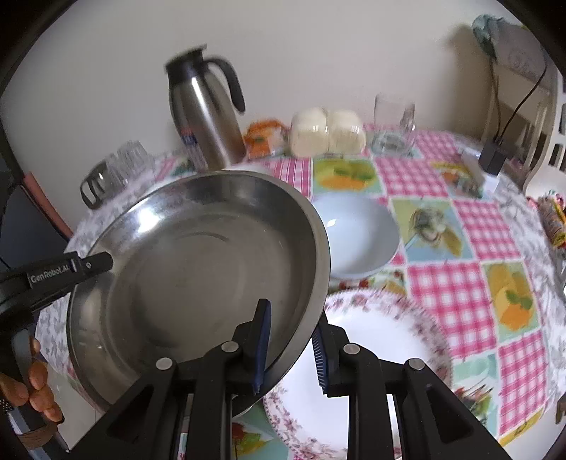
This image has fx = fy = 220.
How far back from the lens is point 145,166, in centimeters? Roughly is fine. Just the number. 53
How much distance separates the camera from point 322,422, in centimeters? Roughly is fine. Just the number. 15
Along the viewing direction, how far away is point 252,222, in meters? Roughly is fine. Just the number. 0.18
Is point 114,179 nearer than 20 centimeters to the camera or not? no
